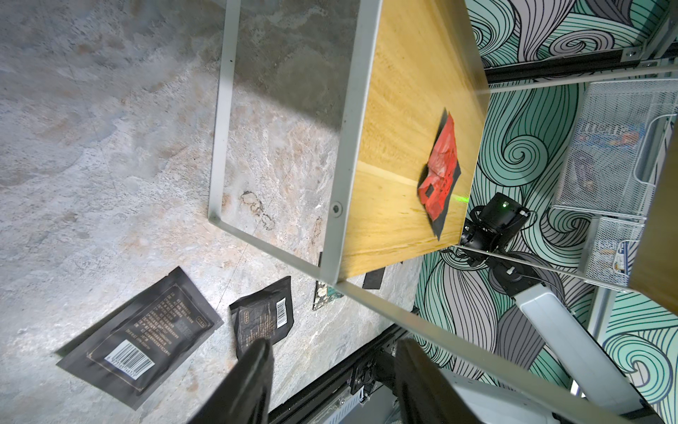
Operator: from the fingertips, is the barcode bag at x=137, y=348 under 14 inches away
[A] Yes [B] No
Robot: [A]
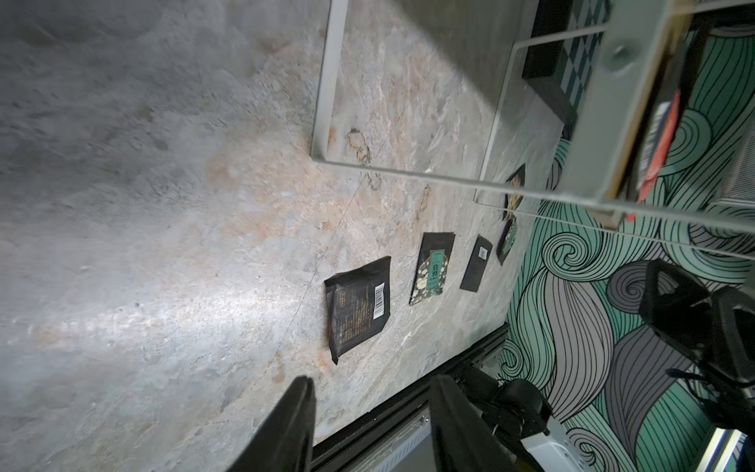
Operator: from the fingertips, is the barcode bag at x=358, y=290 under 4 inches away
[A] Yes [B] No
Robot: [B]
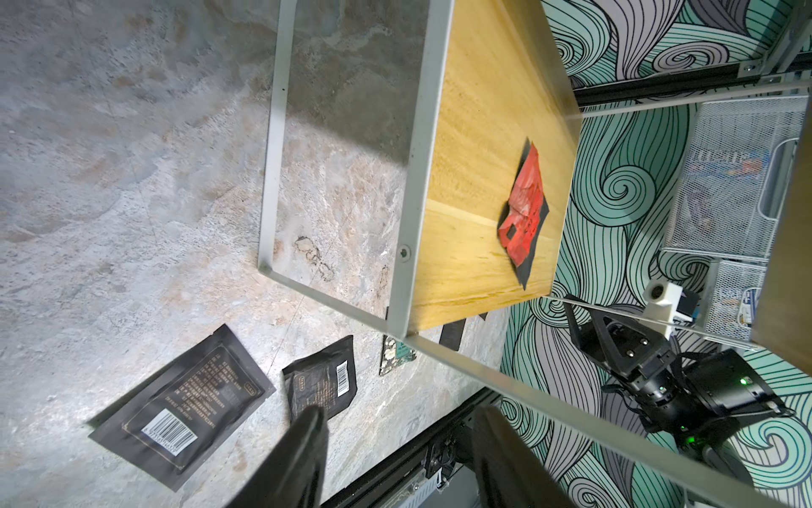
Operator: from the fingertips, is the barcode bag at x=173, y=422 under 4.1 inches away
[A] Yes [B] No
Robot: [B]
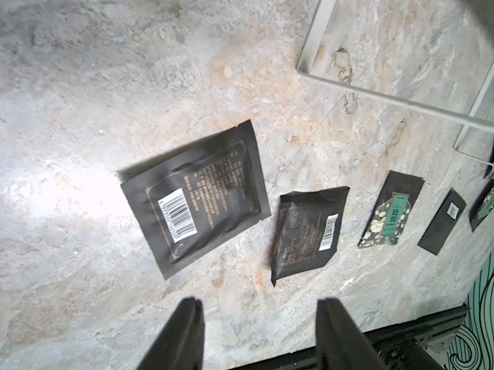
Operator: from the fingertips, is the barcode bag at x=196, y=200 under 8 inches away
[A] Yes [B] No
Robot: [A]
